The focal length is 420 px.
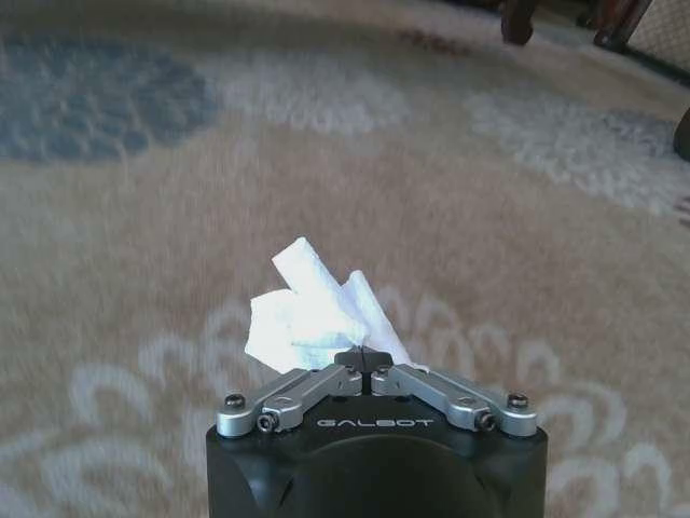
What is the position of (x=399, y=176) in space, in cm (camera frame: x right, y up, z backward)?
(7.3, 10.3, -51.0)

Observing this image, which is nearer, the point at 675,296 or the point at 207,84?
the point at 675,296

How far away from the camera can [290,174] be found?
18.40 inches

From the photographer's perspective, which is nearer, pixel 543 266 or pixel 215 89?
pixel 543 266

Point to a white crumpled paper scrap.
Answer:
[311, 310]

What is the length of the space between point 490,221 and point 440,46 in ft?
2.443

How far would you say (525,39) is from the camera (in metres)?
1.244

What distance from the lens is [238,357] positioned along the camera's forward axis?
28.5cm

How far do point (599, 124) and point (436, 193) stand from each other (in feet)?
1.812

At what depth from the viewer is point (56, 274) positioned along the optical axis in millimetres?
306

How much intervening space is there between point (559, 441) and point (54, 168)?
0.482 meters

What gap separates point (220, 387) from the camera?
26.6cm

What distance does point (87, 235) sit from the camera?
0.340 m

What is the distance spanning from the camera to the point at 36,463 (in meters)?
0.216

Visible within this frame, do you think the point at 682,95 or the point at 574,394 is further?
the point at 682,95

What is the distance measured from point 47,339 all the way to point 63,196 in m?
0.158

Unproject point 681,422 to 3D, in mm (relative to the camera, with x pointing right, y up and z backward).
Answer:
(259, -121, -316)

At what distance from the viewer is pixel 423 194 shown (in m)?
0.490
